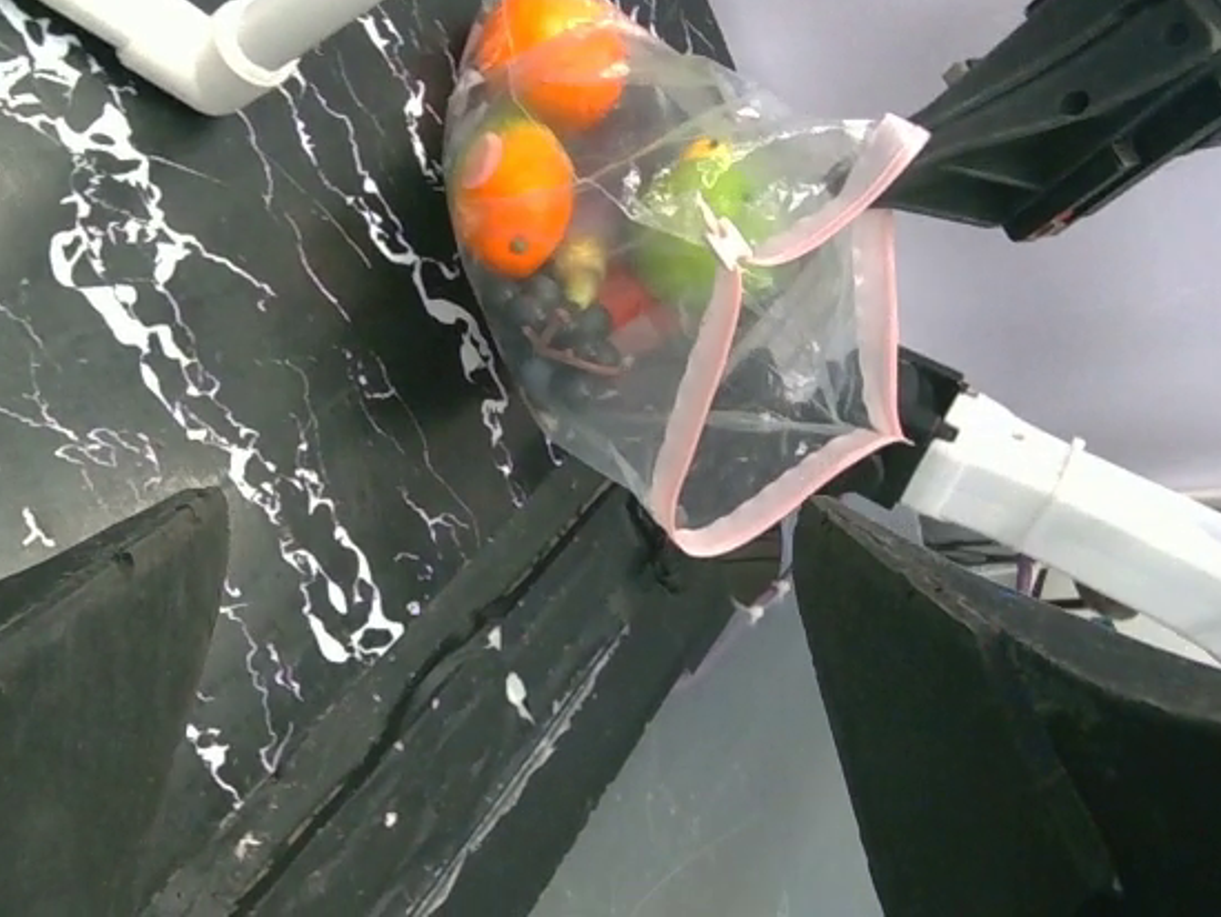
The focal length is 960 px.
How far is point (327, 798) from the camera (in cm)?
39.7
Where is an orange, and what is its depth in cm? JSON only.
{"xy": [513, 178], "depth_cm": 41.0}
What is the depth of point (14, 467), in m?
0.323
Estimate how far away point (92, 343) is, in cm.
34.8
